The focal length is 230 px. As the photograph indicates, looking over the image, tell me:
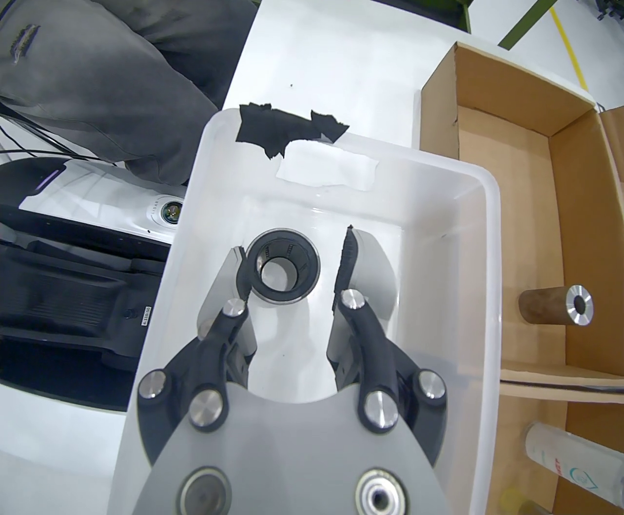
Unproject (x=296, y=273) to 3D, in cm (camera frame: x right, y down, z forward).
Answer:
(-0.7, 2.4, 22.1)

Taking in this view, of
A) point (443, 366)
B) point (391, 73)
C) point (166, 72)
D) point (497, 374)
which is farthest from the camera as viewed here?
point (166, 72)

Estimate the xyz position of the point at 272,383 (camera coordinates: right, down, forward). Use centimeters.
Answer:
(-2.6, 11.8, 20.1)

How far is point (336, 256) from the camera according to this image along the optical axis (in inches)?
9.03

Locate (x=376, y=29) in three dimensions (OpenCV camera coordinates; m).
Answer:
(0.102, -0.302, 0.300)

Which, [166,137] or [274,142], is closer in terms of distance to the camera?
[274,142]

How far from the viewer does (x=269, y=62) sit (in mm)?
270

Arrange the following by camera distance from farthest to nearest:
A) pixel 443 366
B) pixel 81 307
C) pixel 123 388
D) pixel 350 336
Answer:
pixel 81 307 > pixel 123 388 > pixel 443 366 > pixel 350 336

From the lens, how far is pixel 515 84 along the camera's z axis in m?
0.24

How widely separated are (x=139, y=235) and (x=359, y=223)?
0.41m

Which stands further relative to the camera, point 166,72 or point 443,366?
point 166,72

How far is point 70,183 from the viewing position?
1.423 ft

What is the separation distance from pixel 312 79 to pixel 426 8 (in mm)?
674

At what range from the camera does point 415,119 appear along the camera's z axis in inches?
10.75

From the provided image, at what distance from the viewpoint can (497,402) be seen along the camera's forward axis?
0.12 meters

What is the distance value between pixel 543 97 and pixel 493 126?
0.06 m

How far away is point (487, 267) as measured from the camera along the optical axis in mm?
140

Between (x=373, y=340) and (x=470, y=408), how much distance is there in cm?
11.4

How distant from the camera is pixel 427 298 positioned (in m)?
0.19

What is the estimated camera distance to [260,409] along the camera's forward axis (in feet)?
0.19

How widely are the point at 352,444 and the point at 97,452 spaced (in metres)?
0.56

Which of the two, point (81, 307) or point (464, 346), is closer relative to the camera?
point (464, 346)

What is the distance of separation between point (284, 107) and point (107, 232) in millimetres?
396
